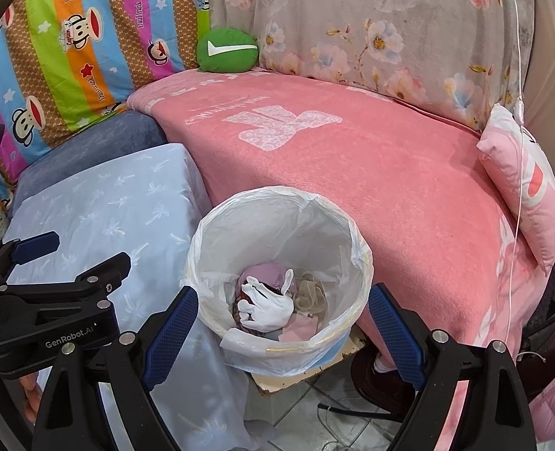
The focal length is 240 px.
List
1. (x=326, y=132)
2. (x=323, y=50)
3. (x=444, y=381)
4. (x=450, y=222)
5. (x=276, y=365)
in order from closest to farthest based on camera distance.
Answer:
(x=444, y=381) < (x=276, y=365) < (x=450, y=222) < (x=326, y=132) < (x=323, y=50)

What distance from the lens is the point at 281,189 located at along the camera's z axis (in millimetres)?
373

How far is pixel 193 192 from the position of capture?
479 mm

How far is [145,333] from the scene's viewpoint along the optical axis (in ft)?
0.257

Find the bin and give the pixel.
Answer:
[343,337]

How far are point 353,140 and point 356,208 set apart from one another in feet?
0.751

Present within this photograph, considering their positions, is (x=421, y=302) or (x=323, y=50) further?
(x=323, y=50)

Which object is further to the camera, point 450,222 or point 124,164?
point 124,164

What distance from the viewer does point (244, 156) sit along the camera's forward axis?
449mm

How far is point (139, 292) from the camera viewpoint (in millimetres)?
279

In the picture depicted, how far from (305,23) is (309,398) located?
1560mm

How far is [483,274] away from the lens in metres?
0.247

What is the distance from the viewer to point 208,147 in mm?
518

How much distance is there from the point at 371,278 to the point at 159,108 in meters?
0.868

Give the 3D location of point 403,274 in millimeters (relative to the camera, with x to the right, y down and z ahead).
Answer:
(173, 67, 288)

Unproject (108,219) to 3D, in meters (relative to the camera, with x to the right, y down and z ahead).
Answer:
(-0.329, -0.013, 0.376)

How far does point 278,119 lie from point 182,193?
0.305 metres

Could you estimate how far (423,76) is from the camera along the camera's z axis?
587 mm
